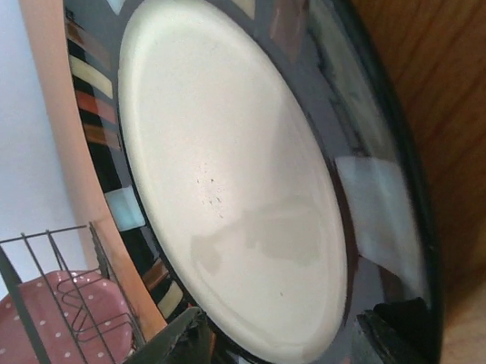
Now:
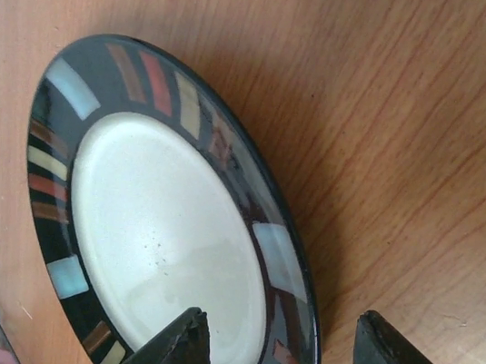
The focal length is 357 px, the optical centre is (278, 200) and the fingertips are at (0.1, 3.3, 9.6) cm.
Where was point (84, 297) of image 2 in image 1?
[141, 231]
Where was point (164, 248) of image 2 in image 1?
[218, 184]
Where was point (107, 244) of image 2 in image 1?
[159, 175]
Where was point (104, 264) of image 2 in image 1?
[158, 196]
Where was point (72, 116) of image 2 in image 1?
[106, 10]
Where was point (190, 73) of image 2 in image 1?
out of view
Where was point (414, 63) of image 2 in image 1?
out of view
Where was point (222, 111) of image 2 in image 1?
out of view
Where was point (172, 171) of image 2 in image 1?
[225, 78]
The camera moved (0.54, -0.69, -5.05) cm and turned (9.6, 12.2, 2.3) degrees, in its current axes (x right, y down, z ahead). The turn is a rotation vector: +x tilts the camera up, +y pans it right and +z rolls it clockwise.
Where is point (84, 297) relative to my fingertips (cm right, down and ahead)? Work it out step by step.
Match in image 1: (141, 231)
Lens distortion: small
Corrected for the turn = (141, 231) rotated by (-9.6, -12.2, -2.3) degrees = (41, 309)
Shift in x = 41 - 84 = -43 px
Pixels from centre = 41 - 278 = -237 px
Depth = (focal length * move right - pixels from centre * move ahead) / shift = (357 * 0.54 - (-237) * (-5.05)) / (-43) = (192.78 - 1196.85) / (-43) = -1004.07 / (-43) = 23.4 cm
Right of the camera ≈ -12.9 cm
Down from the camera ≈ 6.4 cm
Offset = (right, down, depth) - fingertips = (-12.9, 6.4, 23.4) - (0.1, 3.3, 9.6) = (-13.0, 3.1, 13.8) cm
Between the fingers? no
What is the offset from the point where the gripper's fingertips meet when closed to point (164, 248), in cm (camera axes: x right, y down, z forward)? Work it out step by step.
Match in image 1: (218, 184)
Lens distortion: small
Corrected for the turn = (218, 184) rotated by (-9.6, -12.2, -2.3) degrees = (135, 249)
Shift in x = 135 - 164 = -29 px
Pixels from centre = 135 - 278 = -143 px
Depth = (focal length * move right - pixels from centre * move ahead) / shift = (357 * 0.54 - (-143) * (-5.05)) / (-29) = (192.78 - 722.15) / (-29) = -529.37 / (-29) = 18.3 cm
Right of the camera = (x - centre x) * depth / focal length = (164 - 278) * 18.3 / 357 = -5.8 cm
Down from the camera = (y - centre y) * depth / focal length = (248 - 200) * 18.3 / 357 = 2.5 cm
Offset = (right, down, depth) - fingertips = (-5.8, 2.5, 18.3) - (0.1, 3.3, 9.6) = (-5.9, -0.8, 8.7) cm
Between the fingers? no
